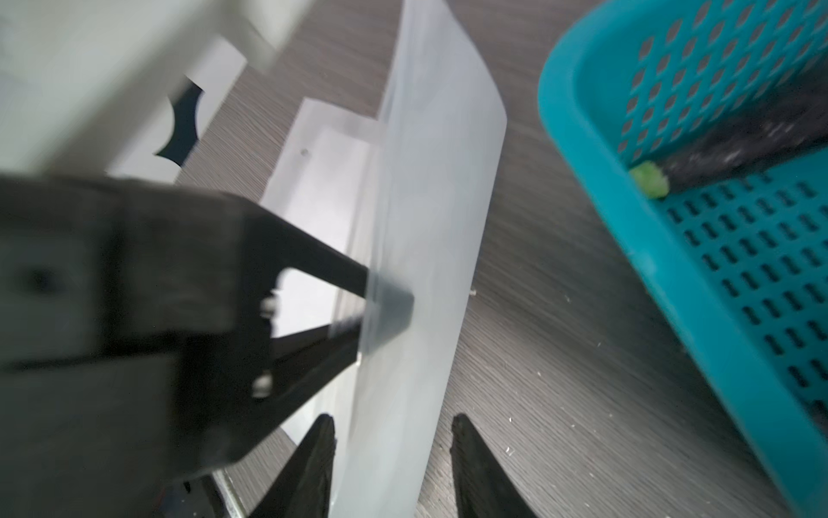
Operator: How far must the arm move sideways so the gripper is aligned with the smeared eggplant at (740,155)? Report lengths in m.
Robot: Seen from the wrist camera, the smeared eggplant at (740,155) is offset from the fingertips by 0.172 m right.
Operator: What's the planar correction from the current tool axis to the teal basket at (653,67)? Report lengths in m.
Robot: The sideways and vertical offset from the gripper's axis to the teal basket at (653,67) is 0.113 m right and 0.102 m up.
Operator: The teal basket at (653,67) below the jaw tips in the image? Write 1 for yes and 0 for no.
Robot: 0.
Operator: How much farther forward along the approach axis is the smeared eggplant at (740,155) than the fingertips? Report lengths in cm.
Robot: Along the tool axis, the smeared eggplant at (740,155) sits beyond the tool tip by 9.3 cm.
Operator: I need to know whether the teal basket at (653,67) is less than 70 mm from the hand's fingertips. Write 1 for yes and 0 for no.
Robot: 0
